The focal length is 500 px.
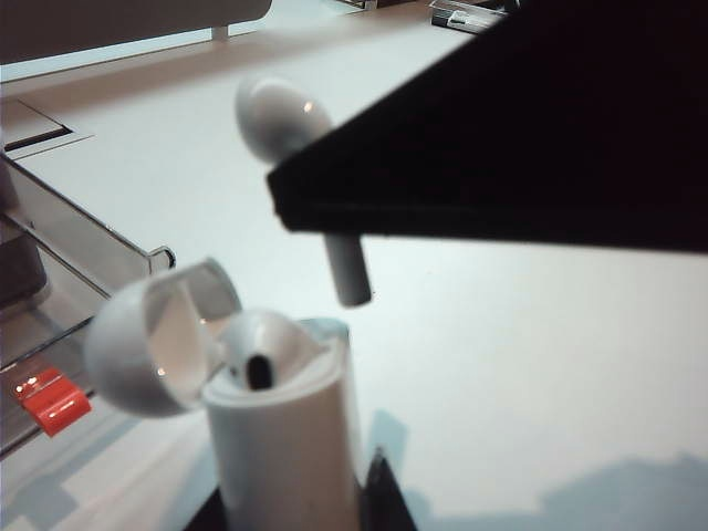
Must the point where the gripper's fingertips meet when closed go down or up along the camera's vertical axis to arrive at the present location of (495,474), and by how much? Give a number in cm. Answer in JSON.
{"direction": "down", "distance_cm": 6.9}

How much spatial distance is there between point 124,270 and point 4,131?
338 millimetres

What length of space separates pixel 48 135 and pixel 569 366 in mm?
477

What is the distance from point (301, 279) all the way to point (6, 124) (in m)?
0.335

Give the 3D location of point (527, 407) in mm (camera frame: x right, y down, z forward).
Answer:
(96, 83, 296)

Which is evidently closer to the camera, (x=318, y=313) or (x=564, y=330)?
(x=318, y=313)

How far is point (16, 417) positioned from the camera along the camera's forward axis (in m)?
0.173

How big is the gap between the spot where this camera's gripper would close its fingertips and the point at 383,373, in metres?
0.208

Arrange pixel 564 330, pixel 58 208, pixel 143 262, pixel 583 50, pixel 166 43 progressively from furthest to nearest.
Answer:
pixel 166 43 → pixel 564 330 → pixel 58 208 → pixel 143 262 → pixel 583 50

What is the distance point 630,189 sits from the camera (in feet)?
0.217

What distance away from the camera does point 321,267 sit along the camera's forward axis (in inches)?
14.55

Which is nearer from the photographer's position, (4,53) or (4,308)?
(4,308)

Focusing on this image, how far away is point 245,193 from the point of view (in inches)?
17.06

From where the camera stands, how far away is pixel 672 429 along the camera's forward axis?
29.9 centimetres

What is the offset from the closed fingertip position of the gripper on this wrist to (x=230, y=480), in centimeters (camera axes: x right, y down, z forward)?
(-1.0, -0.7, -2.3)

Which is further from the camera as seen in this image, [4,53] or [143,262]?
[4,53]

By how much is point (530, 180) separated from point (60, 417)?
0.171m

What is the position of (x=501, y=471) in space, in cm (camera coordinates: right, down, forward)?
(7.1, 10.6, 26.1)

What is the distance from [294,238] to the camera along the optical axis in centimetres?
39.2

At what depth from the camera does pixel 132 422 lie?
0.253 metres

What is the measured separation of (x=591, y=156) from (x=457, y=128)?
1.8 centimetres

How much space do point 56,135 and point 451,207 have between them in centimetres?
49.8

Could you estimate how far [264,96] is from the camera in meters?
0.083

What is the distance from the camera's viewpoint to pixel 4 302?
286mm

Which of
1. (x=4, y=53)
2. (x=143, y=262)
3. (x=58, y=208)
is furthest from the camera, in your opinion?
(x=4, y=53)

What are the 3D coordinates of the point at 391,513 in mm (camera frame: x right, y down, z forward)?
(4, 38, 78)

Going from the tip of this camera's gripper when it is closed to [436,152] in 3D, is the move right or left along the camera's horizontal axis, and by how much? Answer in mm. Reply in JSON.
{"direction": "right", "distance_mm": 20}
